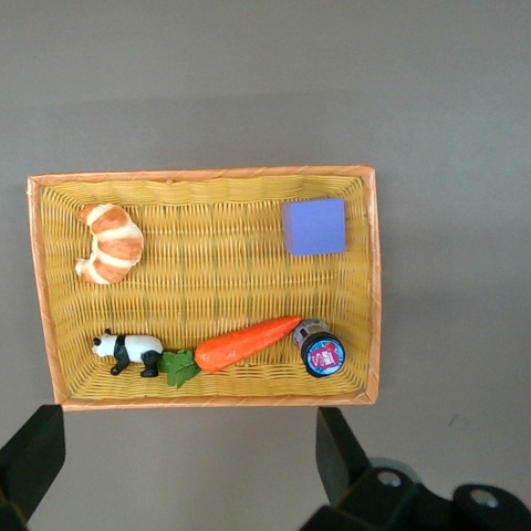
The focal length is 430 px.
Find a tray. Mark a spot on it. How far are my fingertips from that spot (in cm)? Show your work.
Where the fingertips would meet: pixel (190, 432), depth ≈ 16.4 cm
Tray: pixel (42, 288), depth ≈ 49.8 cm
Forward = object depth - fingertip depth = 49.8 - 16.4 = 33.4 cm
Right of the fingertips ≈ -19.3 cm
Down from the fingertips ≈ -4.1 cm
Distance = √(forward² + right² + down²) = √(33.4² + (-19.3)² + (-4.1)²) = 38.8 cm
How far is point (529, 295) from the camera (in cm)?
56.3
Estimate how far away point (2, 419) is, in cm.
59.2
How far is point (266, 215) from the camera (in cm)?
54.4
